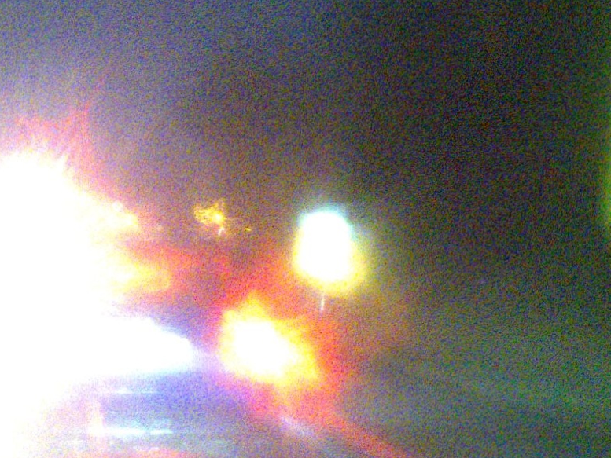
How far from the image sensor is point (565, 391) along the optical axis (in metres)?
29.1

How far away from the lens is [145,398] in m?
16.7

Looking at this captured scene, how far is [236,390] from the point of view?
660 inches

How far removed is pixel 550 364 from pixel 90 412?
13129 mm

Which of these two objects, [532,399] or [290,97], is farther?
[290,97]

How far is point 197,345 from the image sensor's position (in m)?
16.8

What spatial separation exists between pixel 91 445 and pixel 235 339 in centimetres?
111

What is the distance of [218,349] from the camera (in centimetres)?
1671

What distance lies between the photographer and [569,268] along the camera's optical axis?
94.8 ft

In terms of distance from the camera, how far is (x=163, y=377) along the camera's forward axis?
54.7 ft

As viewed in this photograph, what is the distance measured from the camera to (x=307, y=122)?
6398 centimetres

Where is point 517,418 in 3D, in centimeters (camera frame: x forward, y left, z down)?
(2901, -227, 202)

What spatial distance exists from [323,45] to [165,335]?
47.5 meters

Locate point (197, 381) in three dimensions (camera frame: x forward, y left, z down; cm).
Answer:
(1673, 67, 94)

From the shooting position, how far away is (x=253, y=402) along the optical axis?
1675 cm

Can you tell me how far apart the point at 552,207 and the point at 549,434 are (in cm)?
241

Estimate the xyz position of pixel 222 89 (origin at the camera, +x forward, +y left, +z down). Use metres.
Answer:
(63.91, 1.98, -3.29)

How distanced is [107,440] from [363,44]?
156 ft

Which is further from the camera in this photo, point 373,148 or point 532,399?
point 373,148

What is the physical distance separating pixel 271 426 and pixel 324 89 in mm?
47586
